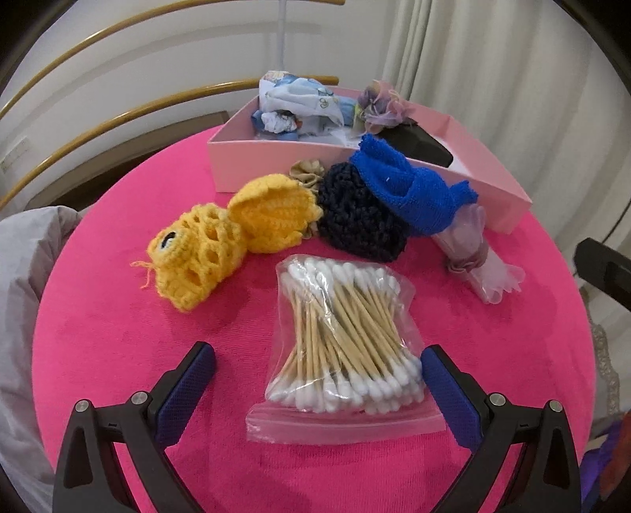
### Which is the closer of the two, the beige scrunchie near 306,174 or the yellow crochet fish near 221,245?
the yellow crochet fish

### closest to cam between the spot at pixel 486,283 and the pink round table near 118,336?
the pink round table near 118,336

### What distance separates the spot at pixel 118,301 from the camera in cm?
12.8 centimetres

### Tell me how far into the scene the blue towel cloth near 410,190 sits, measured from the camera. In cm, please.
12.2 centimetres

### Compared to the spot at pixel 407,369, how much farther from the lens is the spot at pixel 498,119 in cm?
61.2 centimetres

### Estimate the real-world distance between the blue towel cloth near 410,190 and the pink round table near 118,336. In cm, please.
19.4 centimetres

### In this picture, how far from the camera is the spot at pixel 441,190 in cm?
12.7 centimetres

